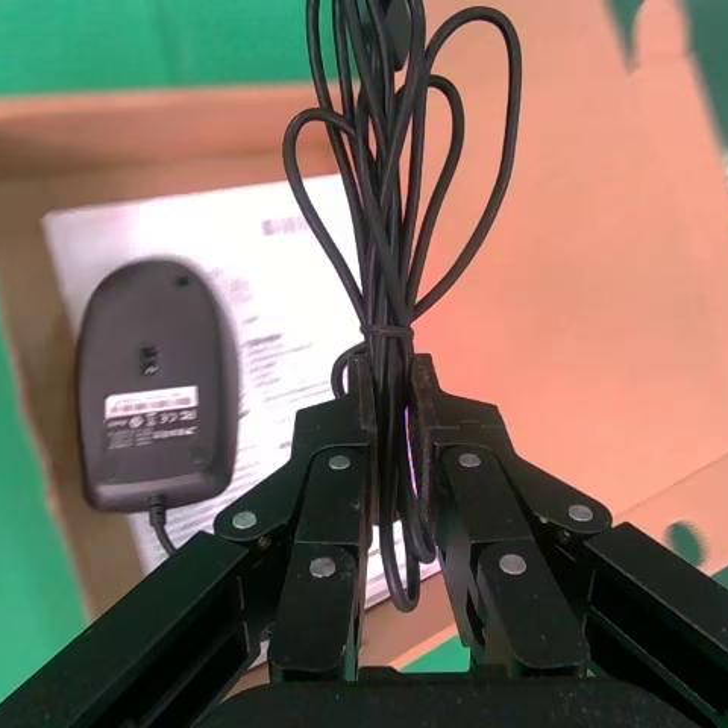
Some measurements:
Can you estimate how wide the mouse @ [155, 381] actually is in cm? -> around 6.0cm
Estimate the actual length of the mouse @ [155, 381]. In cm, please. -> around 10.9cm
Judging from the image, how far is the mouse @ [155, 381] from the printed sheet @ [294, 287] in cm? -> around 9.4cm
